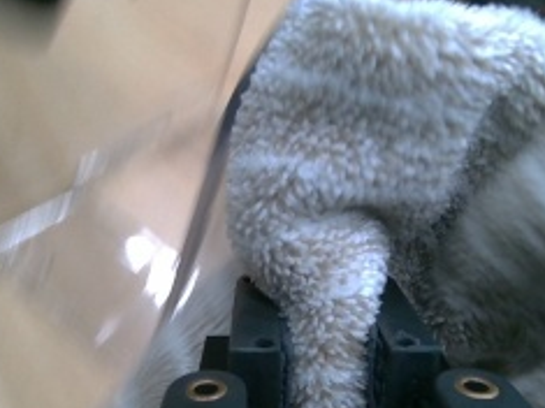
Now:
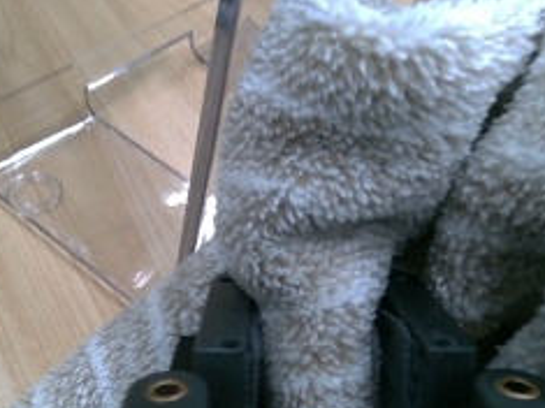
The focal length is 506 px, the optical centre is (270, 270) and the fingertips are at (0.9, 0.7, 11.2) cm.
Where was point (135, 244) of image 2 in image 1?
[118, 320]
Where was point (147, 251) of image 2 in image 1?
[129, 327]
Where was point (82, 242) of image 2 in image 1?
[73, 317]
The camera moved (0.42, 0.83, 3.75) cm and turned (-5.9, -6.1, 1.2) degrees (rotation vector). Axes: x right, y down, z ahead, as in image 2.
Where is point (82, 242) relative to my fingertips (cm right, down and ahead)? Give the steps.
Match in image 1: (73, 317)
Lens distortion: small
With the camera's turn undone = (73, 317) rotated by (5.9, 6.1, -1.2) degrees = (134, 267)
Parallax in x = 134 − 82 = 52 px
Pixels from centre = 134 − 270 = -136 px
Depth = (focal length × move right − pixels from centre × move ahead) ÷ parallax = (506 × 0.42 − (-136) × 3.75) ÷ 52 = (212.52 − (-510)) ÷ 52 = 722.52 ÷ 52 = 13.9 cm
Right of the camera = (x − centre x) × depth ÷ focal length = (82 − 270) × 13.9 ÷ 506 = -5.2 cm
Down from the camera = (y − centre y) × depth ÷ focal length = (242 − 270) × 13.9 ÷ 506 = -0.8 cm
Offset = (right, down, depth) − fingertips = (-5.2, -0.8, 13.9) − (0.9, 0.7, 11.2) = (-6.1, -1.5, 2.7) cm
Would closing now pinch that exact spot? no
